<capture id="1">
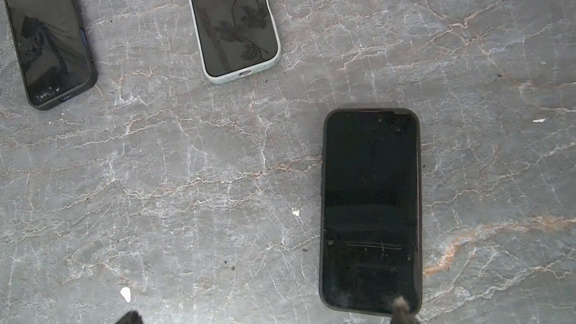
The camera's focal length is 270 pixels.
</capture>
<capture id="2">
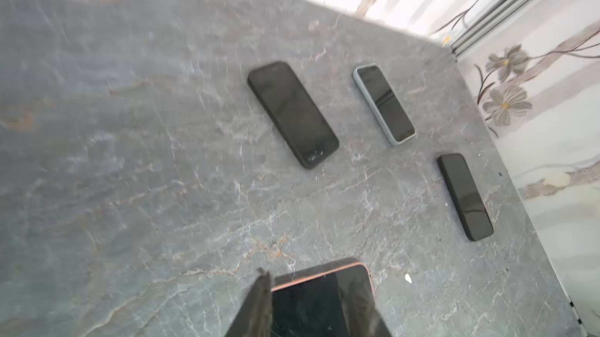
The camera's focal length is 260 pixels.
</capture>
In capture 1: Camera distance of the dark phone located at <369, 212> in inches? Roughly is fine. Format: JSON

{"result_in": 9}

